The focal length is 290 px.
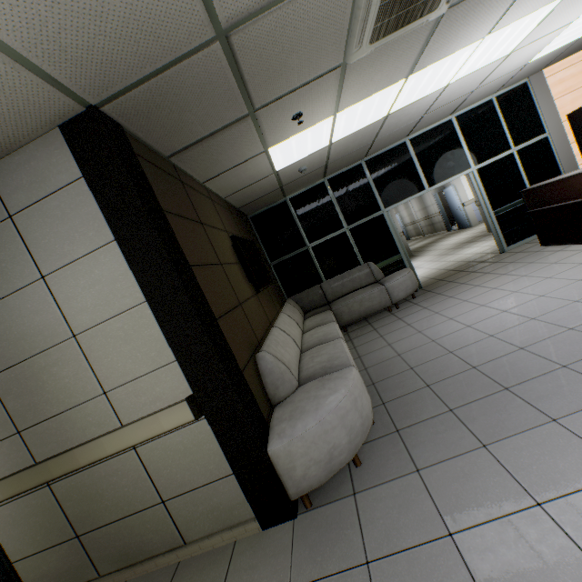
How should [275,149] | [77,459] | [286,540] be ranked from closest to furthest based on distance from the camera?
[286,540], [77,459], [275,149]

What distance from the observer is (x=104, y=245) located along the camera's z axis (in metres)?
2.10

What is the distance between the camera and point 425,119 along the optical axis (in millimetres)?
5828

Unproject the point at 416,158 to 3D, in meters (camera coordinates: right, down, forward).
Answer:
(2.83, -2.99, 6.59)

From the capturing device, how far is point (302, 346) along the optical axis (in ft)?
14.0

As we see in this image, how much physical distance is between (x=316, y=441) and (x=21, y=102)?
9.57 ft

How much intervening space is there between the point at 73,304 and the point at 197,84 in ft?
6.23

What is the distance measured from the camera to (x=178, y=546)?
232 centimetres

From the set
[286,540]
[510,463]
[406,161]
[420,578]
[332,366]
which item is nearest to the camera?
[420,578]

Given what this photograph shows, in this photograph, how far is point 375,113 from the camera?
171 inches

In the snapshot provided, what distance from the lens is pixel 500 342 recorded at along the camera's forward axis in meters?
3.24

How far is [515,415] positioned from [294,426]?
1.69 meters

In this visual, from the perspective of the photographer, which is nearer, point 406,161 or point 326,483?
point 326,483

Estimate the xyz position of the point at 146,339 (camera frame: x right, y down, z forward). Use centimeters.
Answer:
(-107, 36, 215)

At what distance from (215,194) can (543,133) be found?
7217 mm

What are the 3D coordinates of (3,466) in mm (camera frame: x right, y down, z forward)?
(-2322, 1420, 2348)

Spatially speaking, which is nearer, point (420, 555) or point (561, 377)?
point (420, 555)

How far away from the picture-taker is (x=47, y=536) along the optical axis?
2.39 m

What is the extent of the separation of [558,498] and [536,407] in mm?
784

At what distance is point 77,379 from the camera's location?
7.30ft

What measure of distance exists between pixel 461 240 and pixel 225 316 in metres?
10.8

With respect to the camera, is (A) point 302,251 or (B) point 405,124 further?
(A) point 302,251

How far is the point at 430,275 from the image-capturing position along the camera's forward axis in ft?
25.4
